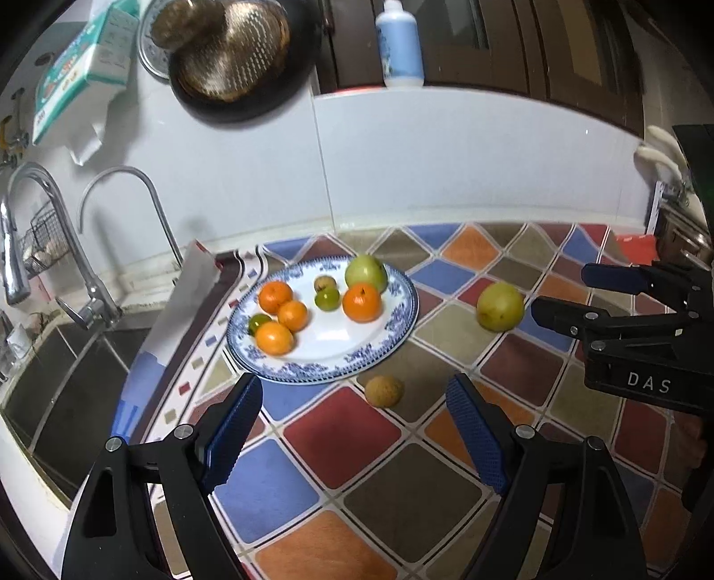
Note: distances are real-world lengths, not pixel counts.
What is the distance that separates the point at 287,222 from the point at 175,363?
0.263 meters

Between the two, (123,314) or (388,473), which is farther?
(123,314)

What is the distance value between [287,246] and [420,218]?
203mm

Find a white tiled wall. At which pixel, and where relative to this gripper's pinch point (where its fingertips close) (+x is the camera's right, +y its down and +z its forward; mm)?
(446, 156), offset (134, -246, 209)

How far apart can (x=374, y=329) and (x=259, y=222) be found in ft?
0.875

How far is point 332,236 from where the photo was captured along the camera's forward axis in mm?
390

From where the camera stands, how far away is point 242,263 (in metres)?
0.418

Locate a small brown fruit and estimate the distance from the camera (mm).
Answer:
(384, 391), 197 mm

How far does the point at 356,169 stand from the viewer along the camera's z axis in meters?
0.358

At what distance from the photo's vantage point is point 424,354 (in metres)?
0.245

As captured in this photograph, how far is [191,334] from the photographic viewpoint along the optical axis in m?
0.319

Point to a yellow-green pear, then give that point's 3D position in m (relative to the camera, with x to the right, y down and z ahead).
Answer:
[500, 307], at (0.136, 0.004, 0.229)

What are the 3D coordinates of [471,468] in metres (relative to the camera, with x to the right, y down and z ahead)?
(0.081, 0.115, 0.153)

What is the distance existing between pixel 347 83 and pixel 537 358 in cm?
45.1

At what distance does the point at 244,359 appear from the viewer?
25.2cm

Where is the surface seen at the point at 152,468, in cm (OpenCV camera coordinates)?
(-5.9, 4.8, 5.3)

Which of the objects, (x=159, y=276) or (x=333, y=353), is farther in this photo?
(x=159, y=276)

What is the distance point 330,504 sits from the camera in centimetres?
14.7

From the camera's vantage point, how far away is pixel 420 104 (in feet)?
0.967

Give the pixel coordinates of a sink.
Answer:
(67,379)

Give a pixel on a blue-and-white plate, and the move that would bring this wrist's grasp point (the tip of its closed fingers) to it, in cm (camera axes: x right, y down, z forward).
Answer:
(393, 333), offset (3.8, -0.6, 12.8)

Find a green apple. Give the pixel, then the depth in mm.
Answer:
[366,272], 300 mm
